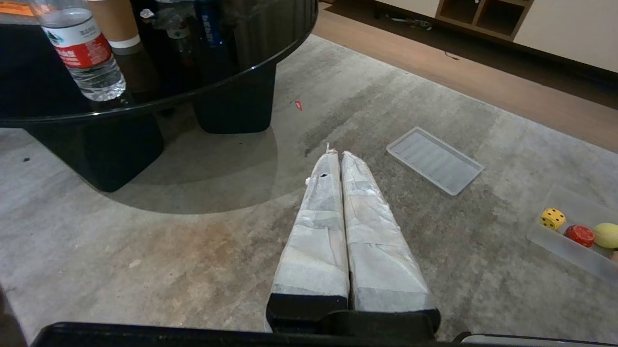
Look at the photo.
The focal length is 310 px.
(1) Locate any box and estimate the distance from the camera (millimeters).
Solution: 570,251, 798 mm
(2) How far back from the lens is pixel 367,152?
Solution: 1047 mm
